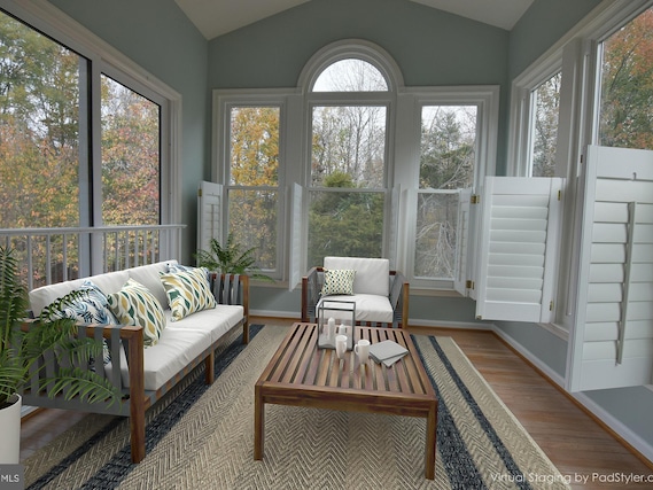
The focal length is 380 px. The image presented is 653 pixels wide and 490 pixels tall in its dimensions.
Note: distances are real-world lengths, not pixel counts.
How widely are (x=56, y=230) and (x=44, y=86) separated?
2.95 feet

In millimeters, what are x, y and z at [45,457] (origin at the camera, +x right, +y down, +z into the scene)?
(-1346, 1016, 1755)

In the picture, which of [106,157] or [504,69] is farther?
[504,69]

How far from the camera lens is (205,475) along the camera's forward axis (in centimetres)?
170

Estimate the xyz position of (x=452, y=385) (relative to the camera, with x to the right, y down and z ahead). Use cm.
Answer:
(91, 102, 278)

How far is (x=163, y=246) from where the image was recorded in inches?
144

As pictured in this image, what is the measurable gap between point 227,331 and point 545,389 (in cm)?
239

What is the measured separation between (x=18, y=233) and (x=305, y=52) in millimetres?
3376

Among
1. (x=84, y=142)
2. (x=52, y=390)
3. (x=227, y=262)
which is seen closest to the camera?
(x=52, y=390)

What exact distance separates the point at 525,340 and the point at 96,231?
3.65 meters

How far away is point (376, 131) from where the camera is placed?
169 inches

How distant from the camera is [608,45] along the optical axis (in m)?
2.58

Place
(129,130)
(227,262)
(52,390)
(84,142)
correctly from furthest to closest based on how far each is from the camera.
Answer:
(227,262) → (129,130) → (84,142) → (52,390)

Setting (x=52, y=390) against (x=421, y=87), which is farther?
(x=421, y=87)

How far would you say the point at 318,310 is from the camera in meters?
2.46

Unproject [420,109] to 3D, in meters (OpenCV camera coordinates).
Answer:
(1.03, -1.49, 4.19)

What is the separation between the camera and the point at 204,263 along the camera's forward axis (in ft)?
12.9

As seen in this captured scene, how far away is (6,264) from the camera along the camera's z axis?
1.57 m

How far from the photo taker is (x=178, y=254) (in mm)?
3851

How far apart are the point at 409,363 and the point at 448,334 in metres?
2.07

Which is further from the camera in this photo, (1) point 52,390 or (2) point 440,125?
(2) point 440,125

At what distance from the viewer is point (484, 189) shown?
9.09 feet

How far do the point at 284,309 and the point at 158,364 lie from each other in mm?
2569
